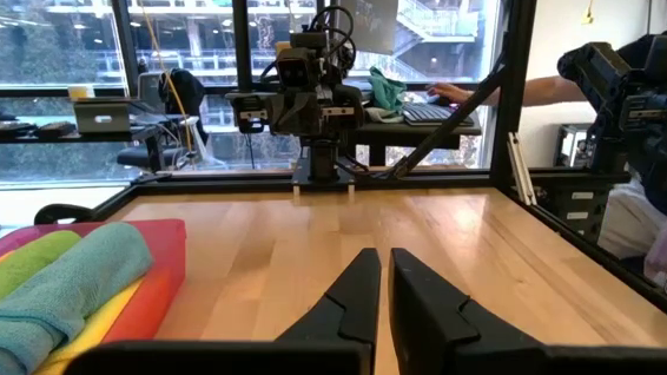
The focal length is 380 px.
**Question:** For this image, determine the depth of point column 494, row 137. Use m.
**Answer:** roughly 0.751 m

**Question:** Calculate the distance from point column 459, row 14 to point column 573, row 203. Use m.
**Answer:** roughly 3.113 m

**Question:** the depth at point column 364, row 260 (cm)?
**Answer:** roughly 9.1 cm

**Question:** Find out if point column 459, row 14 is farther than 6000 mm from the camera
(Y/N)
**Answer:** N

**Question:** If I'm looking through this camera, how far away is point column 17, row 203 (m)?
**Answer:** roughly 3.104 m

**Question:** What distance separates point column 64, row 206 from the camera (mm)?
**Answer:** roughly 601 mm

